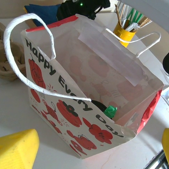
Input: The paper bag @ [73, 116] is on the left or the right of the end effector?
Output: Left
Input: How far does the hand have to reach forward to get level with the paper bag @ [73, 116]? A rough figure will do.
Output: 11 centimeters
